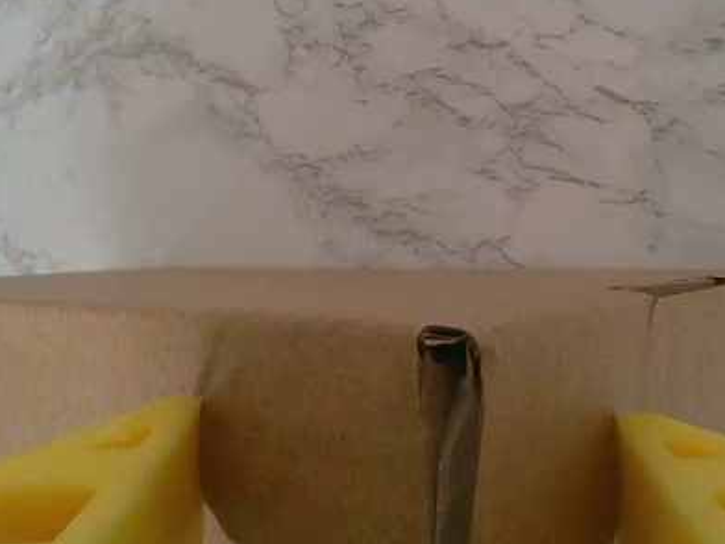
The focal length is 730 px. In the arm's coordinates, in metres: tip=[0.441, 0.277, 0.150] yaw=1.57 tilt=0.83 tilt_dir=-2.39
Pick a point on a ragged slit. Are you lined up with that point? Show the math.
Ragged slit: at (450, 354)
Going straight down, the gripper lands at: (411, 446)
Offset right in the image ≈ 0.017 m
Offset up in the image ≈ 0.014 m
Image right, in the arm's axes = (cos(yaw), sin(yaw)) = (cos(1.57), sin(1.57)) = (0.001, 1.000)
Image up, in the arm's axes = (-sin(yaw), cos(yaw)) = (-1.000, 0.001)
Move = offset right × image right + offset up × image up = 0.017 × (0.001, 1.000) + 0.014 × (-1.000, 0.001) = (-0.014, 0.017) m
New position = tip + move = (0.441, 0.277) + (-0.014, 0.017) = (0.427, 0.294) m
Distance to move = √((-0.014)² + 0.017²) = 0.022 m
Lined up (within 0.02 m)? 0.022 ≥ 0.02, so no
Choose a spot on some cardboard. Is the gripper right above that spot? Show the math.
Cardboard: at (409, 446)
Going straight down, the gripper lands at: (411, 446)
Offset right in the image ≈ 0.012 m
Offset up in the image ≈ 0.005 m
Image right, in the arm's axes = (cos(yaw), sin(yaw)) = (cos(1.57), sin(1.57)) = (0.001, 1.000)
Image up, in the arm's axes = (-sin(yaw), cos(yaw)) = (-1.000, 0.001)
Move = offset right × image right + offset up × image up = 0.012 × (0.001, 1.000) + 0.005 × (-1.000, 0.001) = (-0.005, 0.012) m
New position = tip + move = (0.441, 0.277) + (-0.005, 0.012) = (0.436, 0.289) m
Distance to move = √((-0.005)² + 0.012²) = 0.013 m
Lined up (within 0.02 m)? 0.013 < 0.02, so yes
